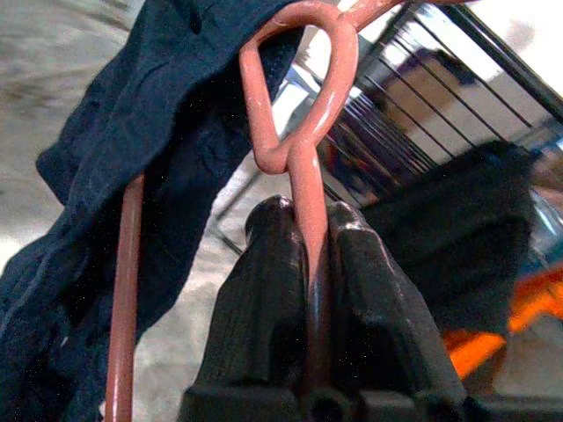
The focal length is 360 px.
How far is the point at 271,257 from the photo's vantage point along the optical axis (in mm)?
67

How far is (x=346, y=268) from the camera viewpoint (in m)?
0.068

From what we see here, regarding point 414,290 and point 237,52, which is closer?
point 414,290

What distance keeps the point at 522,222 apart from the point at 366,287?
0.487 m

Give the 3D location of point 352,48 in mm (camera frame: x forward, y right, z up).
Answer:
(87, 17, 39)

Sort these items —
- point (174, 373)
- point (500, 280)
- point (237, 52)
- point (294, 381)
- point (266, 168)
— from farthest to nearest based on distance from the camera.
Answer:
point (174, 373) > point (500, 280) > point (237, 52) > point (266, 168) > point (294, 381)

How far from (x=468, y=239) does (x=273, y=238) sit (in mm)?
477

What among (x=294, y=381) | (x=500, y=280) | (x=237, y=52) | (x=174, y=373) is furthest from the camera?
(x=174, y=373)

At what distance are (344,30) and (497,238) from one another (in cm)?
46.3

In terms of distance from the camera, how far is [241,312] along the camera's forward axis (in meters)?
0.060

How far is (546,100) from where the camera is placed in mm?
456

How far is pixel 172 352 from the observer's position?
816 mm

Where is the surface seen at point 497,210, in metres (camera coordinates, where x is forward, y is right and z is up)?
(0.464, 0.281, -0.003)

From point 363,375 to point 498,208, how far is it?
48.6 cm

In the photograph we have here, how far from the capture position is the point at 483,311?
1.491ft

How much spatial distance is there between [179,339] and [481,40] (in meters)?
0.818

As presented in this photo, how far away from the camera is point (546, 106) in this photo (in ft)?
1.513

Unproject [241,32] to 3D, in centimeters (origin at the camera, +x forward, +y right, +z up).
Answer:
(10.9, -1.2, 5.4)

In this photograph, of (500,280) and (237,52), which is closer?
(237,52)

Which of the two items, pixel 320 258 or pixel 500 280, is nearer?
pixel 320 258

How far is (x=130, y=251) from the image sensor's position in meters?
0.129

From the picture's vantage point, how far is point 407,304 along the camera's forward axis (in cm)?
6.2

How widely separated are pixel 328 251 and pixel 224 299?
0.95 inches
